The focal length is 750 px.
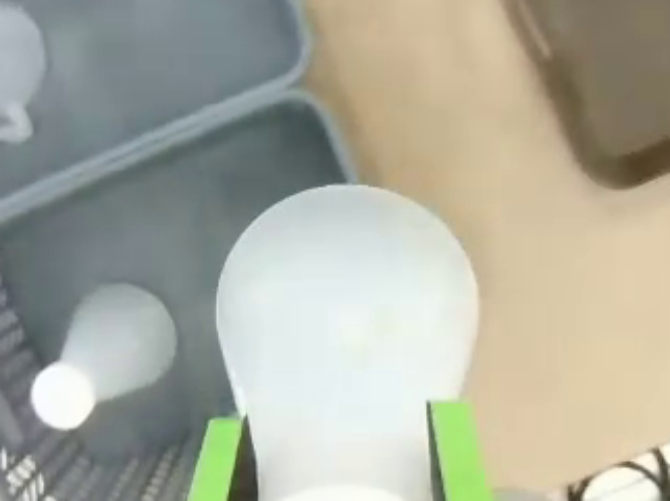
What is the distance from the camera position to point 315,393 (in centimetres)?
15.4

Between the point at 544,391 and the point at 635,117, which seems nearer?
the point at 635,117

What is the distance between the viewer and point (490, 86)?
20.73 inches

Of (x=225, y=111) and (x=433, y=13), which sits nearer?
(x=225, y=111)

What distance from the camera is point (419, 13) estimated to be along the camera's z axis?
1.704ft

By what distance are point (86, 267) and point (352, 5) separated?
0.921 feet

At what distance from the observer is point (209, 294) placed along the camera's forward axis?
55.9cm

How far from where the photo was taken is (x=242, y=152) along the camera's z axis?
0.539 m

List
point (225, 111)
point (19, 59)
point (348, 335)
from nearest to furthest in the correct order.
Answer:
point (348, 335)
point (225, 111)
point (19, 59)

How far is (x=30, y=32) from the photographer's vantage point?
0.505 meters

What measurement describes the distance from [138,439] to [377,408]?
485 millimetres

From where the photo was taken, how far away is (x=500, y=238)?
1.798ft

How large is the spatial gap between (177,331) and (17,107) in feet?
0.683

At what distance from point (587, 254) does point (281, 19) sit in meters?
0.282

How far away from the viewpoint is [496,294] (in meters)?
0.556

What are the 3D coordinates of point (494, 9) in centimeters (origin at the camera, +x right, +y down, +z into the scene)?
(11.5, -17.1, 51.5)

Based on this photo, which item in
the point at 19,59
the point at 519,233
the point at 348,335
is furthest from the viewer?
the point at 519,233

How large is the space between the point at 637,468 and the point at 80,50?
65.1cm

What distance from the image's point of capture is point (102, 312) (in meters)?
0.517

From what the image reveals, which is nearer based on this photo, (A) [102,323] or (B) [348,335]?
(B) [348,335]

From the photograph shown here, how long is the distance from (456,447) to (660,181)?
471 millimetres

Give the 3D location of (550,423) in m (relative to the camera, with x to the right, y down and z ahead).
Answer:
(0.172, 0.136, 0.574)

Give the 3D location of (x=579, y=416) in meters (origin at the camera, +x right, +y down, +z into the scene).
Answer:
(0.196, 0.131, 0.572)
